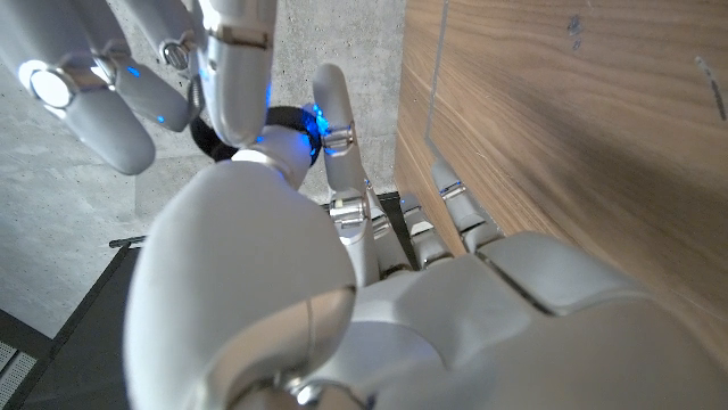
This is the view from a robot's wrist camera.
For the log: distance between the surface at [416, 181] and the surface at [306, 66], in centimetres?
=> About 38.2 centimetres, straight-line.
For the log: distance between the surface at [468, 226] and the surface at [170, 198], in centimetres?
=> About 91.7 centimetres, straight-line.
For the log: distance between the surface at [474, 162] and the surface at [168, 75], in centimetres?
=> About 70.2 centimetres, straight-line.
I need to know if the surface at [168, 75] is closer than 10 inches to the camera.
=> no
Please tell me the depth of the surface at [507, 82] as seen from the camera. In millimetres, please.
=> I'd say 295 millimetres.
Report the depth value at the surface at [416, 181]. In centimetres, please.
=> Roughly 63.5 centimetres.
